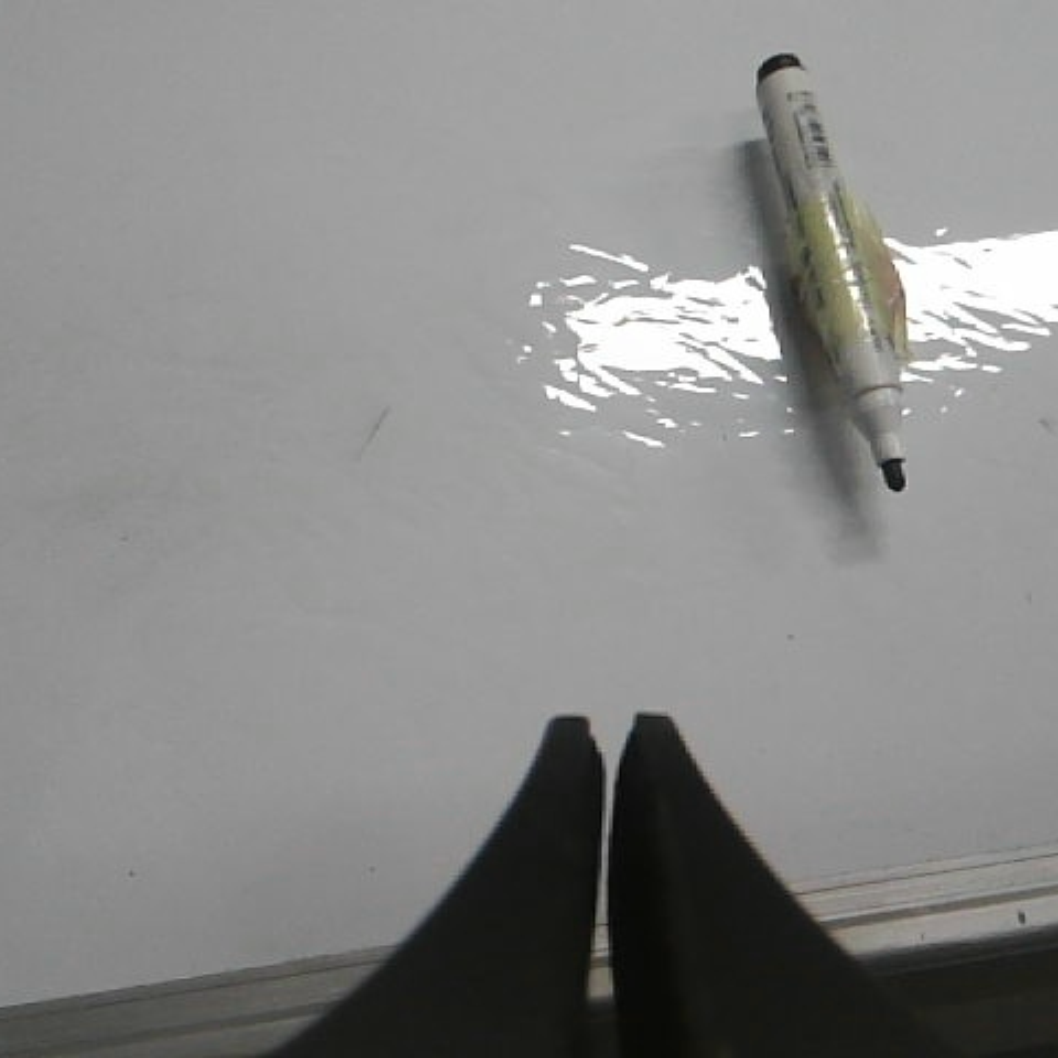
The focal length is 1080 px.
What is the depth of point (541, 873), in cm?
8.1
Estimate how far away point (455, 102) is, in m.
0.324
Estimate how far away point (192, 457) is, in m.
0.282
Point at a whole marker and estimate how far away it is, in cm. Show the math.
Location: (840, 258)
Endpoints: (798, 287), (889, 254)
Size in pixels = √((889 − 798)² + (287 − 254)²) = 97 px
True size ≈ 2.6 cm
Distance = focal length × true size ÷ size in pixels = 1080 × 2.6 ÷ 97 = 28.9 cm
